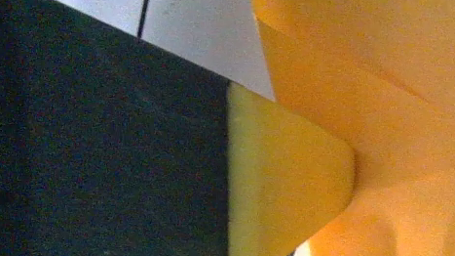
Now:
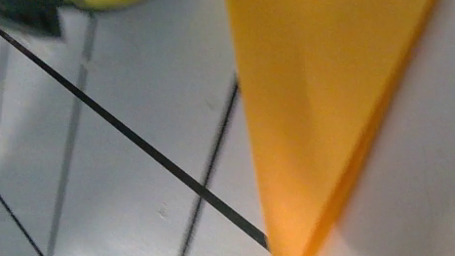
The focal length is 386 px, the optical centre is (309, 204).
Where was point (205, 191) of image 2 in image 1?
out of view
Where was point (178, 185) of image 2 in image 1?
out of view
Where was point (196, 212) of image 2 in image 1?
out of view
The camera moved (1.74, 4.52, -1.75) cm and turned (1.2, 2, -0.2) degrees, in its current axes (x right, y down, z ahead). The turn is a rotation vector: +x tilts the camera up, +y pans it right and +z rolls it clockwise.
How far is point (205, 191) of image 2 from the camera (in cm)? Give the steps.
Same point in image 1: out of view, so can't triangulate
Depth ≈ 13.6 cm
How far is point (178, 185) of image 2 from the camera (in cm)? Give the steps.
Same point in image 1: out of view, so can't triangulate
Depth ≈ 14.5 cm
